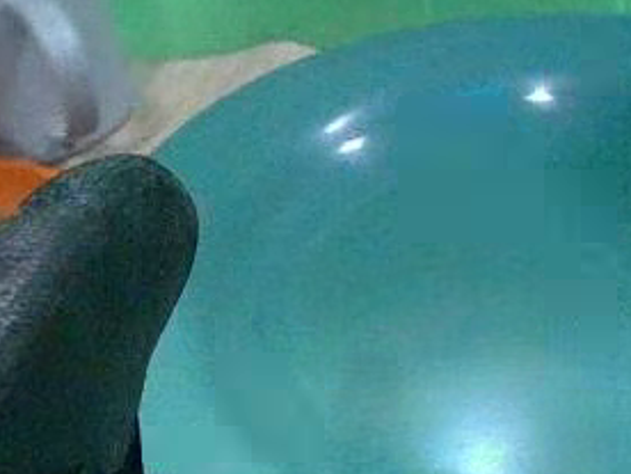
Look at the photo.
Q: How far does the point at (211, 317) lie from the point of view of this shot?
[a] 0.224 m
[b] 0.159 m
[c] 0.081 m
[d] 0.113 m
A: [a]
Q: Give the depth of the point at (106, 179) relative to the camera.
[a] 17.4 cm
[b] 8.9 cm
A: [b]
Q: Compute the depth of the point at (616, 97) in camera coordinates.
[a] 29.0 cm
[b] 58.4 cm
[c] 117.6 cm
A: [a]
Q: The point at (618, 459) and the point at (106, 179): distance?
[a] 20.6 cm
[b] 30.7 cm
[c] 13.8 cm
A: [c]
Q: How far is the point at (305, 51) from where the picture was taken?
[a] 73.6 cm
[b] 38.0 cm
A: [b]
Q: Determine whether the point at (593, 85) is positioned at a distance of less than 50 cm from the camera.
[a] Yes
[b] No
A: [a]
